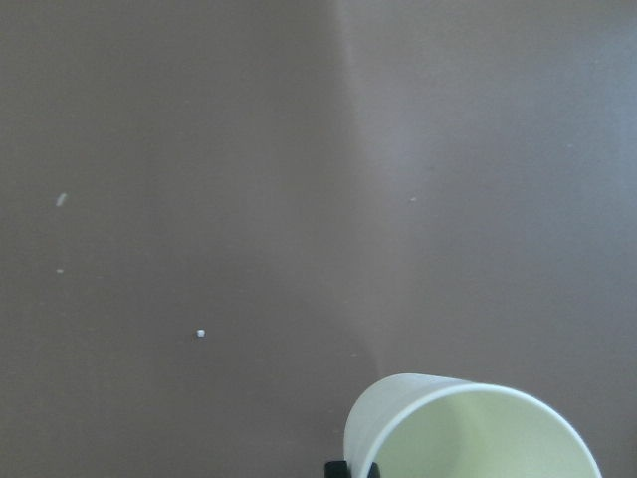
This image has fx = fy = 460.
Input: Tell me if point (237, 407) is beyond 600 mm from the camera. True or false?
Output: false
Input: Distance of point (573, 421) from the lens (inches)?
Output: Somewhere near 10.4 in.
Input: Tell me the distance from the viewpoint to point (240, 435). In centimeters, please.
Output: I'd estimate 23.1 cm.
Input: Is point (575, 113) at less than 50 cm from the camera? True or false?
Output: true
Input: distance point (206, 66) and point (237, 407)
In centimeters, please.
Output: About 18.9 cm.
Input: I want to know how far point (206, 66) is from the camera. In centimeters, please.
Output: That's 26.6 cm.
